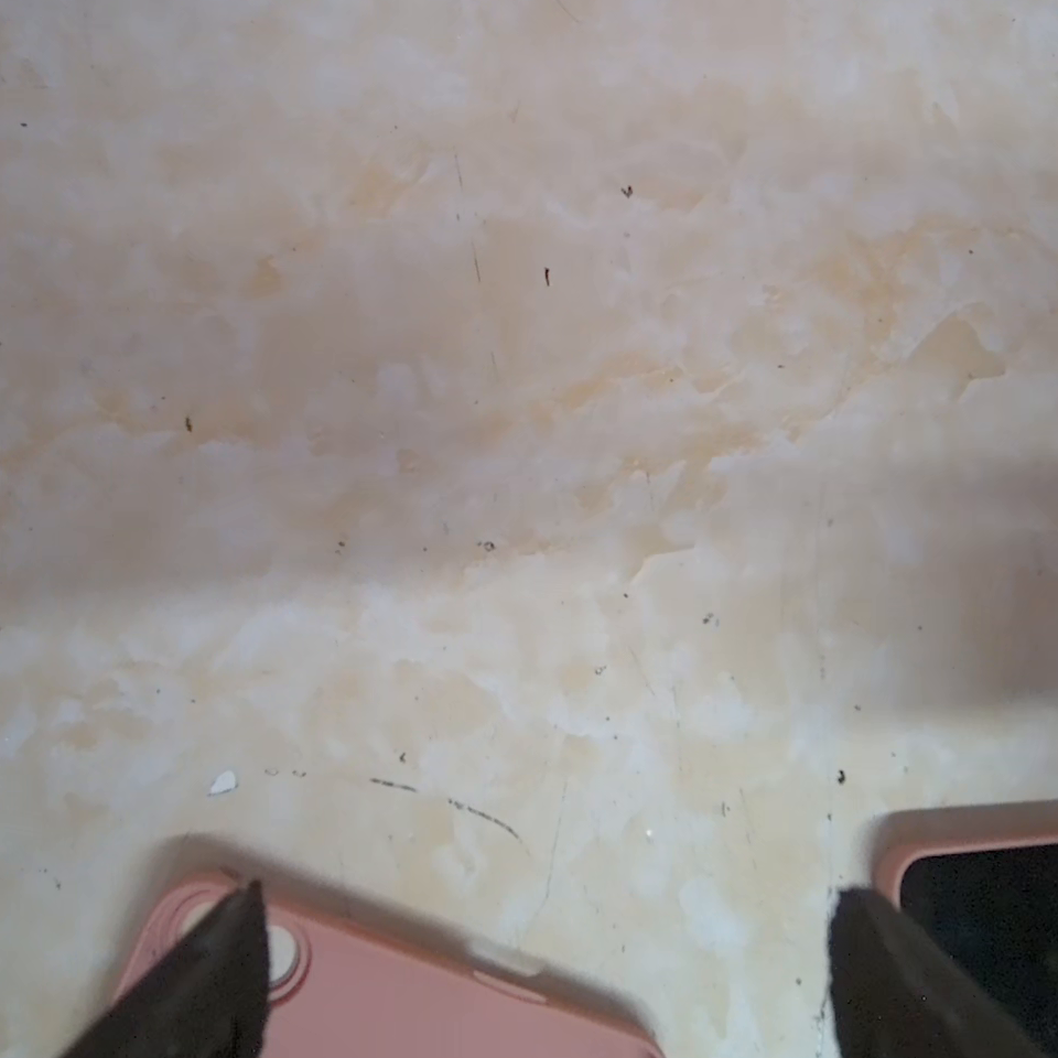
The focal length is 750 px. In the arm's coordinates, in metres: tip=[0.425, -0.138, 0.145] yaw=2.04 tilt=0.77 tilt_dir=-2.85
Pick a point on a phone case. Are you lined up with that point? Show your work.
Phone case: at (1024, 829)
Where the gripper would land, going straight down: (468, 832)
Gap right in the picture ~ 0.188 m
Gap up in the picture ~ -0.003 m
Picture right, in the arm's axes = (cos(yaw), sin(yaw)) = (cos(2.04), sin(2.04)) = (-0.452, 0.892)
Picture up, in the arm's axes = (-sin(yaw), cos(yaw)) = (-0.892, -0.452)
Move = gap right * picture right + gap up * picture up = 0.188 * (-0.452, 0.892) + (-0.003) * (-0.892, -0.452) = (-0.082, 0.169) m
Goal = tip + move = (0.425, -0.138) + (-0.082, 0.169) = (0.343, 0.031) m
Distance to move = sqrt((-0.082)**2 + 0.169**2) = 0.188 m
Lined up (within 0.02 m)? 0.188 >= 0.02, so no
